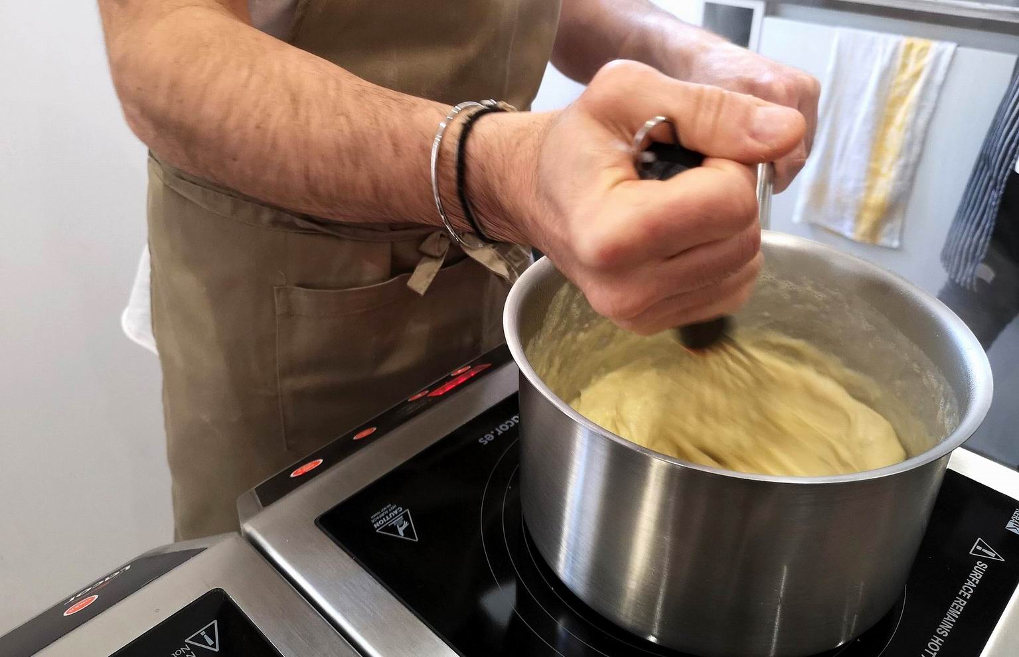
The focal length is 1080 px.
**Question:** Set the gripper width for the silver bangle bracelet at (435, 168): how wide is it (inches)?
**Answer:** 3 in

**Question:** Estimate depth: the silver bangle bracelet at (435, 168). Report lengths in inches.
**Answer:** 22 in

